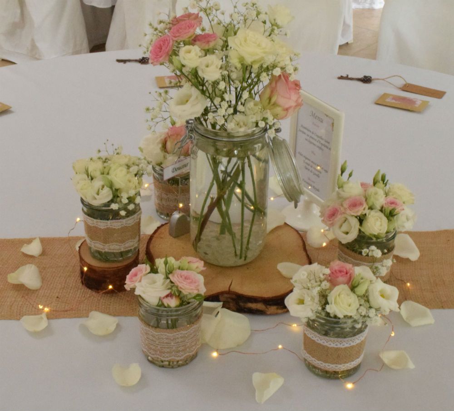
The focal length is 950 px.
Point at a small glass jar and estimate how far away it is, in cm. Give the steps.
Pixel: (170, 333)
Edges: (140, 297), (184, 364)
Span in pixels = sqrt((184 - 140)^2 + (364 - 297)^2) = 80 px
Actual span: about 10.4 cm
Distance = focal length * actual span / span in pixels = 950 * 10.4 / 80 = 123.5 cm
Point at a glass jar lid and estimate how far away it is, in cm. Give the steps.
Pixel: (285, 169)
Edges: (277, 130), (296, 207)
Span in pixels = sqrt((296 - 277)^2 + (207 - 130)^2) = 79 px
Actual span: about 11.4 cm
Distance = focal length * actual span / span in pixels = 950 * 11.4 / 79 = 137.1 cm
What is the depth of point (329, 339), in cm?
121.5
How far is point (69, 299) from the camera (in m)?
1.382
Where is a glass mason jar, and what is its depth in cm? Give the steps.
Pixel: (229, 194)
Edges: (229, 132), (229, 266)
Span in pixels = 266 - 132 = 134 px
Actual span: about 19.3 cm
Distance = focal length * actual span / span in pixels = 950 * 19.3 / 134 = 136.8 cm
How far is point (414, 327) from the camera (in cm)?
134.7
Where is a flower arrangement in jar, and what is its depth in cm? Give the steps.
Pixel: (338, 314)
Edges: (325, 377), (348, 264)
Span in pixels = sqrt((348 - 325)^2 + (377 - 264)^2) = 115 px
Actual span: about 14.7 cm
Distance = focal length * actual span / span in pixels = 950 * 14.7 / 115 = 121.4 cm
